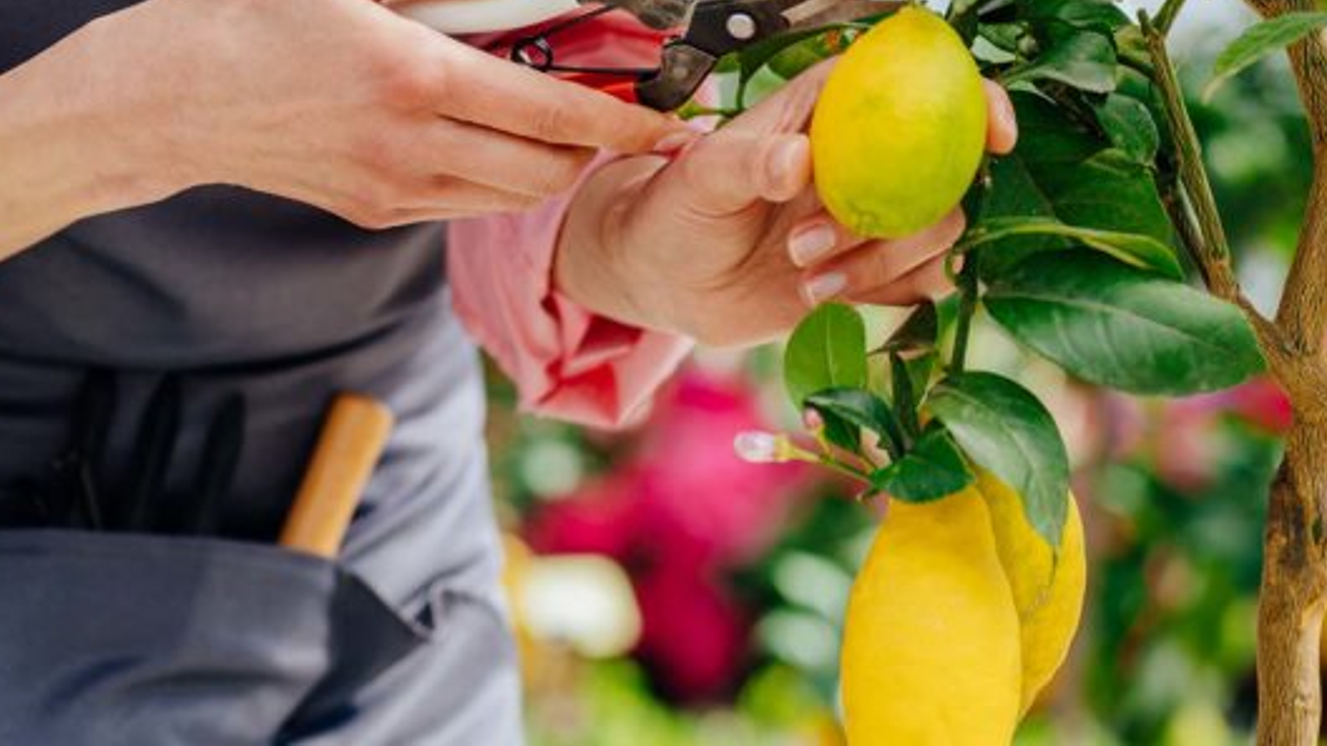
Q: What's the depth to the ripe lemon on tree at <898, 126>?
A: 81.3 cm from the camera.
Q: distance from the pruning shears at <649, 8> to the ripe lemon on tree at <898, 126>?
A: Best guess: 12.8 cm.
Q: what depth is the pruning shears at
A: About 90.8 cm.
Q: Distance of the green leaf at <1124, 325> from the lens?
A: Its depth is about 81.2 cm.
Q: Let me know the depth of the yellow lemon at <1039, 583>.
A: That's 87.8 cm.
